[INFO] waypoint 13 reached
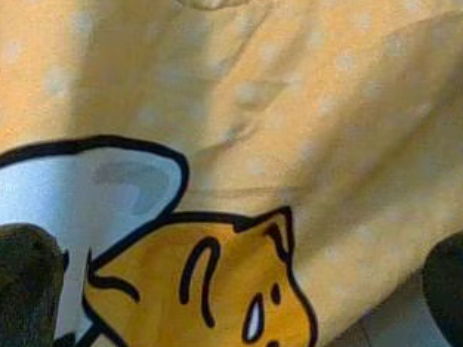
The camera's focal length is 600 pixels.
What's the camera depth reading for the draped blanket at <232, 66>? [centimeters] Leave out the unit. 29.7
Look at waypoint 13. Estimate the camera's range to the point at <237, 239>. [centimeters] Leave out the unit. 31.6
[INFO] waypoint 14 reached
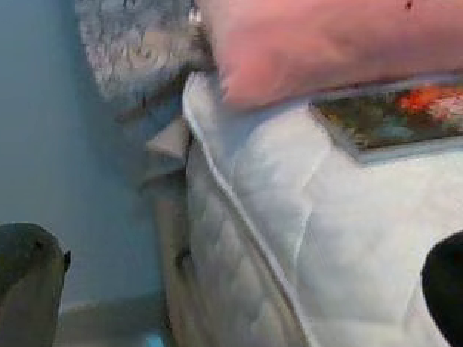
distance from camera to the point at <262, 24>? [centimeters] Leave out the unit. 68.8
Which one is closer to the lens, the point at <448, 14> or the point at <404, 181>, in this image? point at <404, 181>
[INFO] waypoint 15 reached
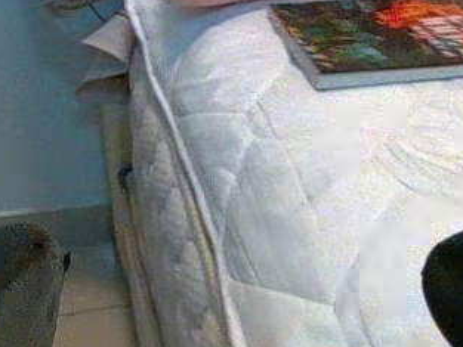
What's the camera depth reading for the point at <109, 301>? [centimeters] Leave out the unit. 102.0
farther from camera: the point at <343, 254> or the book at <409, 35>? book at <409, 35>
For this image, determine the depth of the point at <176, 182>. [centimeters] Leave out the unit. 52.2
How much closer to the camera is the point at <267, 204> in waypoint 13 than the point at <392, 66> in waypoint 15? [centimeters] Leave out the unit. 15.0
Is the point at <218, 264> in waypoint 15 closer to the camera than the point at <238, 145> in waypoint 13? no
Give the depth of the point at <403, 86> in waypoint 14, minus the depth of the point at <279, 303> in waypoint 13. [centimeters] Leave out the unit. 36.2
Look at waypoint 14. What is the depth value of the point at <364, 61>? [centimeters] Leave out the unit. 69.4
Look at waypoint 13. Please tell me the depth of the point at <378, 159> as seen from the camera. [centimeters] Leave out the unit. 34.9
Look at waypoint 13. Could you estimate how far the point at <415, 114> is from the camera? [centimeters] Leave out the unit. 34.2
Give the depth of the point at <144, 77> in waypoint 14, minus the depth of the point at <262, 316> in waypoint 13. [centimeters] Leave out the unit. 47.6
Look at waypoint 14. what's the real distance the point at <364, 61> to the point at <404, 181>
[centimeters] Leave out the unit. 21.8
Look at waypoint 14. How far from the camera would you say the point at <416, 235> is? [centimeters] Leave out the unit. 44.9
